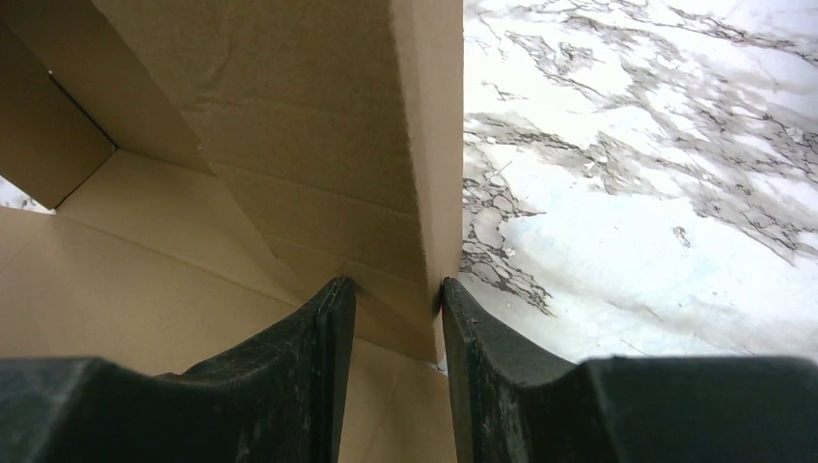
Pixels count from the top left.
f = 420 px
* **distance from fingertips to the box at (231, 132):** 0.075 m
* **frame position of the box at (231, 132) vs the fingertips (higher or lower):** higher
